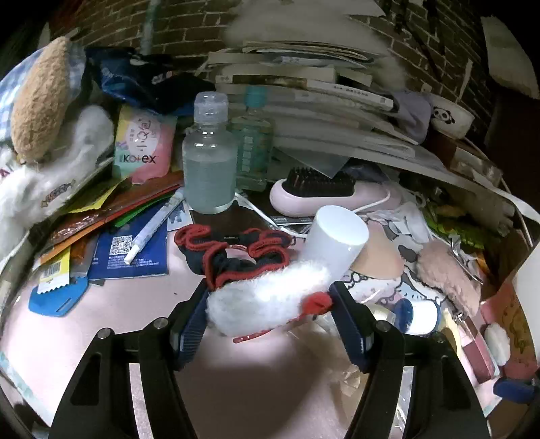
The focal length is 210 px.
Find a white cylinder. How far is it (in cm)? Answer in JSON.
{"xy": [338, 235], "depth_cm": 12.2}
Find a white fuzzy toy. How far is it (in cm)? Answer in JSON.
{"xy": [259, 304], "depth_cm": 9.0}
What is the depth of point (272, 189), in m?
0.199
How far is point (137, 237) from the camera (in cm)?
13.7
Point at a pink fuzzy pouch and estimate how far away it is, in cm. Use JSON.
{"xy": [437, 268], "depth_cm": 15.3}
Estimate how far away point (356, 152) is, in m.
0.217
